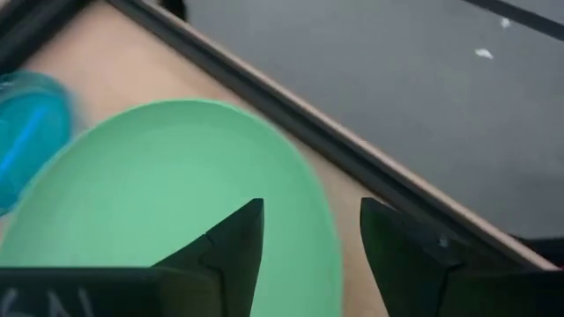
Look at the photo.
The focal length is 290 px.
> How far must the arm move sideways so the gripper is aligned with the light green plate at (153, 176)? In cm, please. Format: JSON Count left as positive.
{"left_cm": 12.0}
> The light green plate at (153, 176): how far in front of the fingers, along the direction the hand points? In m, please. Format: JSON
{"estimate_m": 0.125}
